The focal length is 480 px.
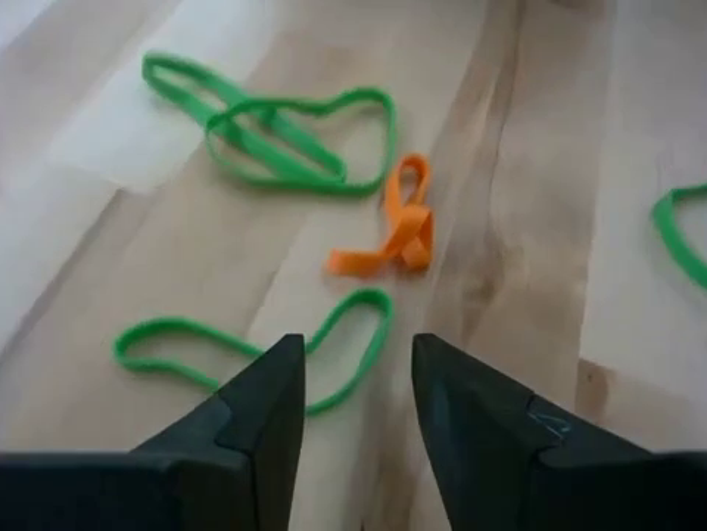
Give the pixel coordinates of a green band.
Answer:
(243,348)

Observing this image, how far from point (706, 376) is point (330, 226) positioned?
0.116m

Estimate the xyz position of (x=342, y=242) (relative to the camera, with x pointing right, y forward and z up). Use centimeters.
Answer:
(-0.4, 14.5, 0.7)

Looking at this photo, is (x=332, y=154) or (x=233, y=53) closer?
(x=332, y=154)

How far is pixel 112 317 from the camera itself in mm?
122

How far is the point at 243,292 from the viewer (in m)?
0.132

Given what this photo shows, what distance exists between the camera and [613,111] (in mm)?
196

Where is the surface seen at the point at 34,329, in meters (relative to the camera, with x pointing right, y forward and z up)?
(-0.083, 0.117, -0.017)

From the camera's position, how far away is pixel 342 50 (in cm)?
19.1

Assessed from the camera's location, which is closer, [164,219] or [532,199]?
[164,219]

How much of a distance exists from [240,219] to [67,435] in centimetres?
7.4

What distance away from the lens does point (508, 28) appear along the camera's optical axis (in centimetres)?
21.4

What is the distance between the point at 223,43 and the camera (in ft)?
0.598

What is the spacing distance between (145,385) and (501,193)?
0.126 metres

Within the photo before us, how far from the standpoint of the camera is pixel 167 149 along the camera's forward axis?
153mm

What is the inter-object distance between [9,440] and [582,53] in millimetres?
247

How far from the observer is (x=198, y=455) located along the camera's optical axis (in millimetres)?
56

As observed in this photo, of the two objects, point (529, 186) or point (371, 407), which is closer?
point (371, 407)
